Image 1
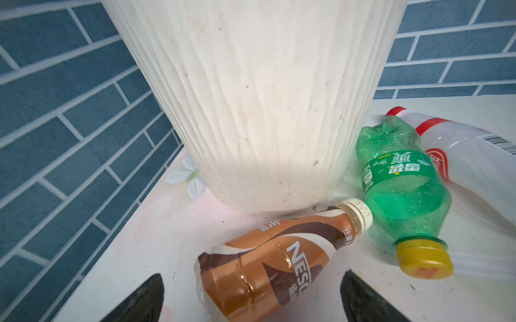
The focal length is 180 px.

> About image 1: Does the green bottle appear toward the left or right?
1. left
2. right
2
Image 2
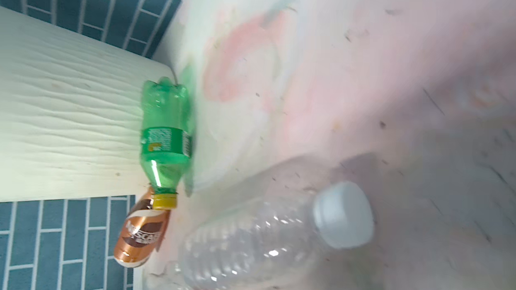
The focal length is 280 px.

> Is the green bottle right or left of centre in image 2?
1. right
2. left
2
